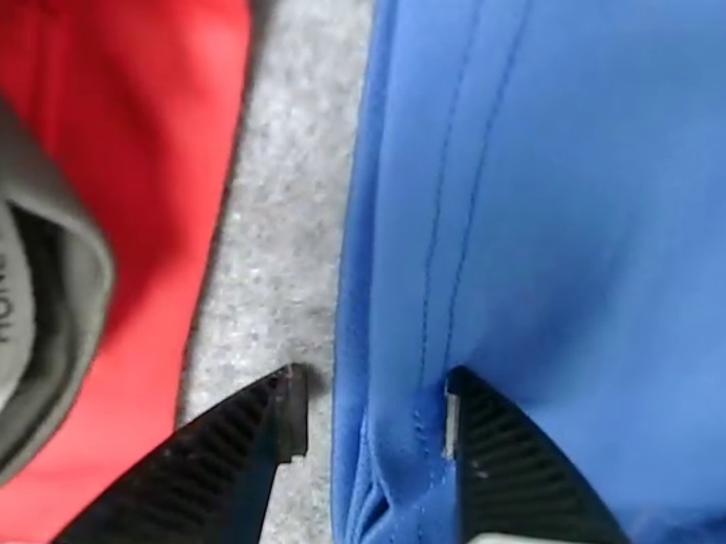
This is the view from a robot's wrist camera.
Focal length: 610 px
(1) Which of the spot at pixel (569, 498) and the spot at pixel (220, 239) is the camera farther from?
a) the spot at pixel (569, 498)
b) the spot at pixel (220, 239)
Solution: b) the spot at pixel (220, 239)
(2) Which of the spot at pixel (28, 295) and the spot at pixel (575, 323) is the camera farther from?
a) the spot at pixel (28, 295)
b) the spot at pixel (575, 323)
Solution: b) the spot at pixel (575, 323)
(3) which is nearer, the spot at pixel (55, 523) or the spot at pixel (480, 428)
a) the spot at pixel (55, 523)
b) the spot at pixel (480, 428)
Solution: b) the spot at pixel (480, 428)
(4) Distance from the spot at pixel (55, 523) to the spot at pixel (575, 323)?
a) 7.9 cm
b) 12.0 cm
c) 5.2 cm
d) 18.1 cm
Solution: b) 12.0 cm
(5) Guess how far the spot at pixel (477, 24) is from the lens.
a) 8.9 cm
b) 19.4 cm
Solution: a) 8.9 cm
